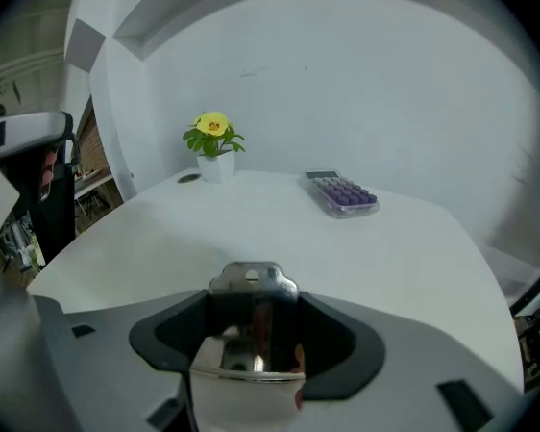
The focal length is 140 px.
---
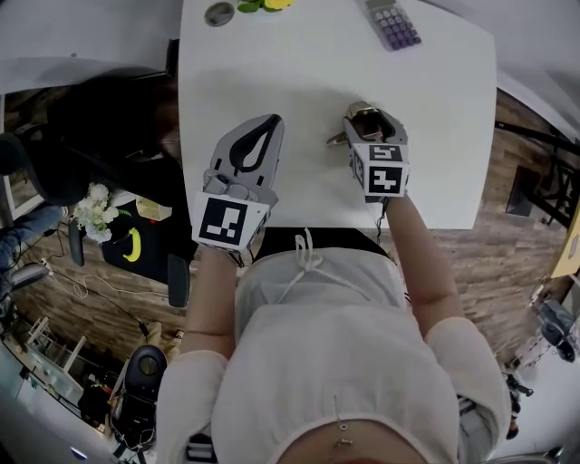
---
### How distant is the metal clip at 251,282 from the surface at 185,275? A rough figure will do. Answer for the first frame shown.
Around 3in.

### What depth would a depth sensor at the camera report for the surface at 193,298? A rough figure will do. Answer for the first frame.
Around 3in.

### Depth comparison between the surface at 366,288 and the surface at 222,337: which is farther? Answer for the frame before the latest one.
The surface at 366,288.

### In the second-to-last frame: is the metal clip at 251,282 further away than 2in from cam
Yes.

